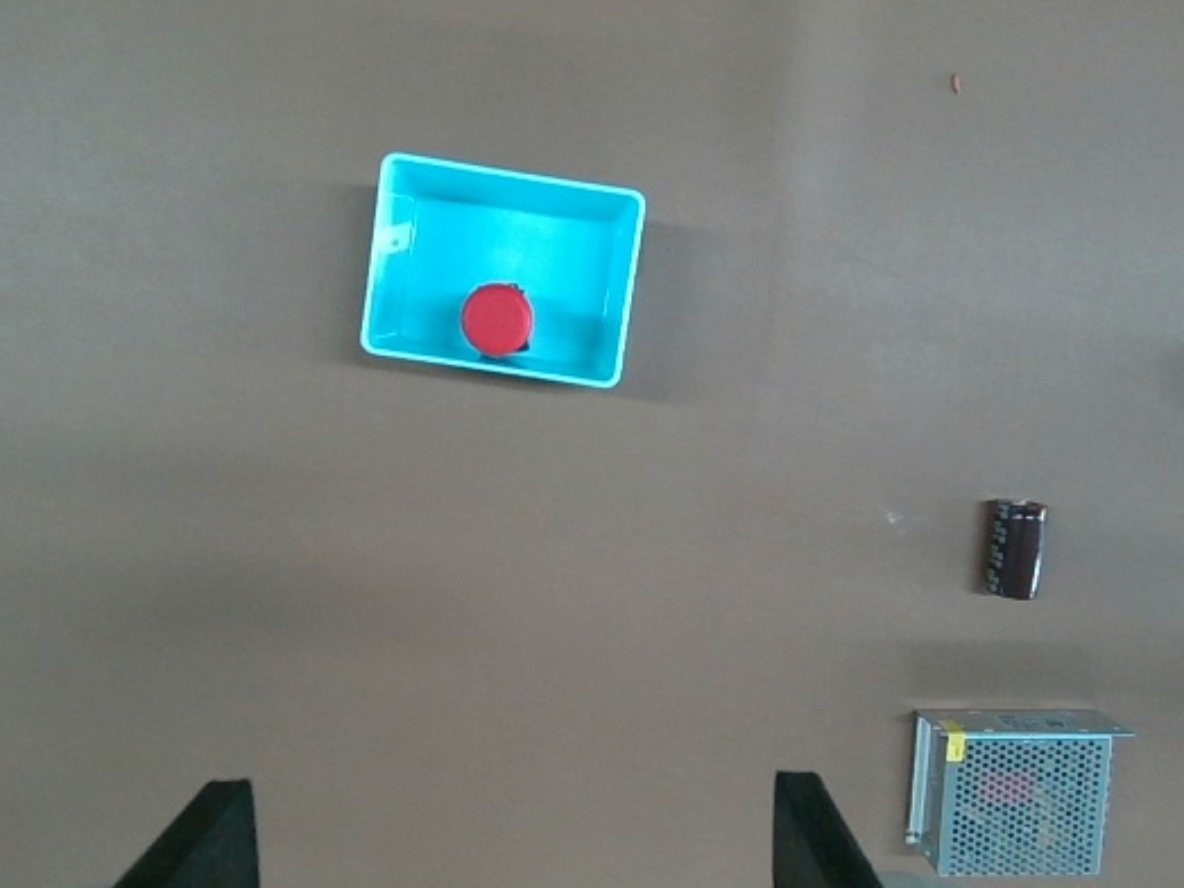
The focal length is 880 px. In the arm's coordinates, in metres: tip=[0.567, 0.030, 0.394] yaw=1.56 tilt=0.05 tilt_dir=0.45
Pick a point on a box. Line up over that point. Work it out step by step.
Box: pixel (601, 277)
Spot straight below the gripper: (546, 480)
Offset right in the picture ≈ 0.037 m
Offset up in the picture ≈ 0.126 m
Picture right, in the arm's axes = (cos(yaw), sin(yaw)) = (cos(1.56), sin(1.56)) = (0.011, 1.000)
Picture up, in the arm's axes = (-sin(yaw), cos(yaw)) = (-1.000, 0.011)
Move = offset right × picture right + offset up × picture up = 0.037 × (0.011, 1.000) + 0.126 × (-1.000, 0.011) = (-0.126, 0.038) m
New position = tip + move = (0.567, 0.030) + (-0.126, 0.038) = (0.441, 0.068) m
Length of the move = √((-0.126)² + 0.038²) = 0.132 m
Lined up already (within 0.02 m)? 0.132 ≥ 0.02, so no
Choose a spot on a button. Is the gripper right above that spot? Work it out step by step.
Button: pixel (496, 320)
Spot straight below the gripper: (546, 480)
Offset right in the picture ≈ -0.023 m
Offset up in the picture ≈ 0.099 m
Picture right, in the arm's axes = (cos(yaw), sin(yaw)) = (cos(1.56), sin(1.56)) = (0.011, 1.000)
Picture up, in the arm's axes = (-sin(yaw), cos(yaw)) = (-1.000, 0.011)
Move = offset right × picture right + offset up × picture up = -0.023 × (0.011, 1.000) + 0.099 × (-1.000, 0.011) = (-0.099, -0.022) m
New position = tip + move = (0.567, 0.030) + (-0.099, -0.022) = (0.468, 0.008) m
Length of the move = √((-0.099)² + (-0.022)²) = 0.101 m
Lined up (within 0.02 m)? 0.101 ≥ 0.02, so no
